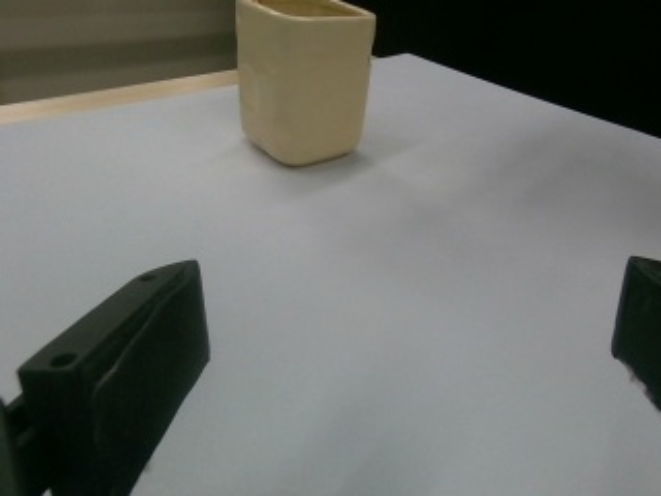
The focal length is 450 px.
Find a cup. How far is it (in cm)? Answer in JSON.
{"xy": [306, 38], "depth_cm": 29.2}
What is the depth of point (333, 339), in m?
0.221
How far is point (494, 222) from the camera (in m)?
0.328
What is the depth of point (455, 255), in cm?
29.0
